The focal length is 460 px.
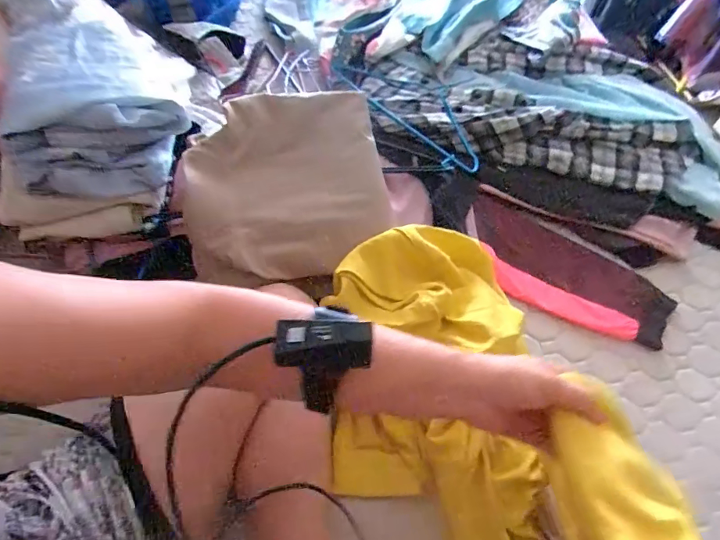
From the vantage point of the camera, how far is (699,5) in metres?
1.649

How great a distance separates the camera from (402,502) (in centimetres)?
51.2

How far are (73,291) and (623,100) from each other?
989 mm

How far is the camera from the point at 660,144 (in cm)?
83.4

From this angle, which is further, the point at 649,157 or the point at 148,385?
the point at 649,157

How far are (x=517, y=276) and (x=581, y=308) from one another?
10.0 centimetres

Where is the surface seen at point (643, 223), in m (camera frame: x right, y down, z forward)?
(0.473, -0.078, 0.770)

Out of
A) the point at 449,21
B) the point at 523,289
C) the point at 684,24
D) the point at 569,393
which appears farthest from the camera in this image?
the point at 684,24

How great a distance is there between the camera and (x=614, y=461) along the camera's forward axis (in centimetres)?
33.6

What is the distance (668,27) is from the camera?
175.3cm

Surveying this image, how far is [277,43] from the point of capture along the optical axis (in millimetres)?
1053

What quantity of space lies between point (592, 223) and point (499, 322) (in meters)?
0.329

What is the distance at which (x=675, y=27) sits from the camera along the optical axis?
1.741 m

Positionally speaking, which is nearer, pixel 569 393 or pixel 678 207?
pixel 569 393

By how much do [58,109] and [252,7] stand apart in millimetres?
771

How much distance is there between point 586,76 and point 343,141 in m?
0.636

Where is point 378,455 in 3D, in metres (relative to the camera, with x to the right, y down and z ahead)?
(0.022, 0.213, 0.521)

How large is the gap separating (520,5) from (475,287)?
3.013ft

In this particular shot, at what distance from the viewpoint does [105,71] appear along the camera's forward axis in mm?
570

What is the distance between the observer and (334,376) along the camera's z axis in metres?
0.344

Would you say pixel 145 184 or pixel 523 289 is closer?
pixel 145 184

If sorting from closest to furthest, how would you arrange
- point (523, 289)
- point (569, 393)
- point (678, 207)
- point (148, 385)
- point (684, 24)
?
point (148, 385)
point (569, 393)
point (523, 289)
point (678, 207)
point (684, 24)

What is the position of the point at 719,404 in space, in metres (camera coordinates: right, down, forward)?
(0.472, 0.177, 0.604)
